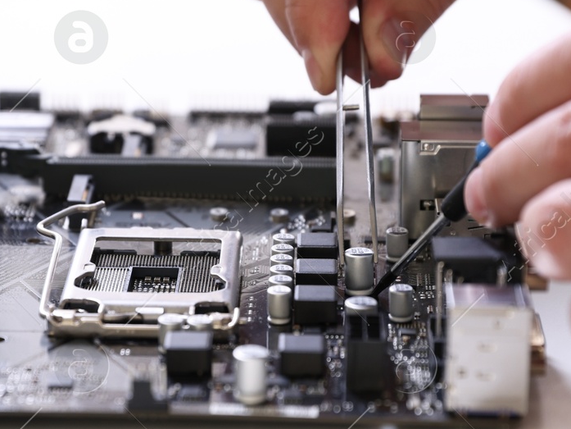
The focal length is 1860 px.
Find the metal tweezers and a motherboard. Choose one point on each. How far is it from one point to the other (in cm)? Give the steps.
Metal tweezers: at (368, 139), depth ≈ 52.6 cm
Motherboard: at (134, 267), depth ≈ 51.2 cm
Gap in the image plane ≈ 7.4 cm
Depth gap = 52.6 - 51.2 = 1.4 cm
Distance = √(gap in the image plane² + depth gap²) = √(7.4² + 1.4²) = 7.5 cm
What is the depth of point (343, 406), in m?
0.453
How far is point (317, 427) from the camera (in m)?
0.451
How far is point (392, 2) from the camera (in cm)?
55.5
